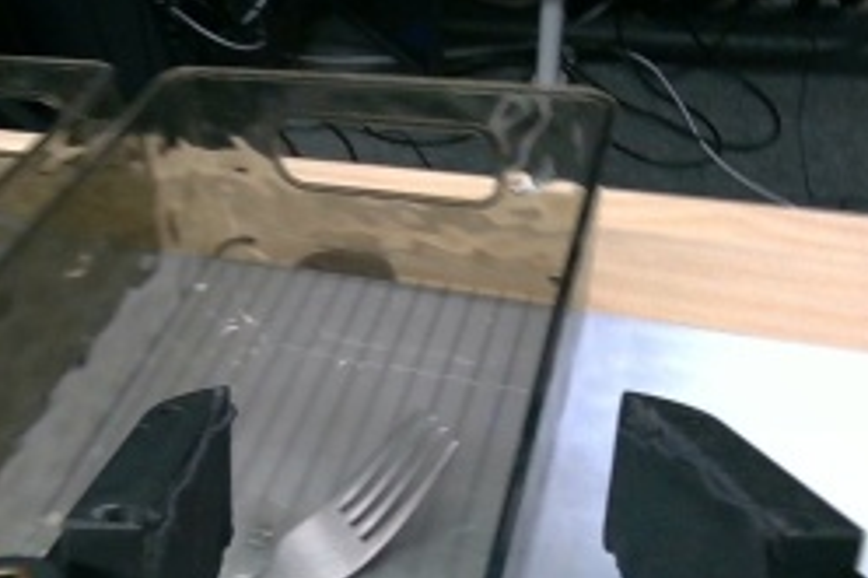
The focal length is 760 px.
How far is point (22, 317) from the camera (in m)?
0.224
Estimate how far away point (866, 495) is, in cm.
21.0
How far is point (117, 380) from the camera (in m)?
0.271
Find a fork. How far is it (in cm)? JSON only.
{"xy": [351, 523], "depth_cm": 22.5}
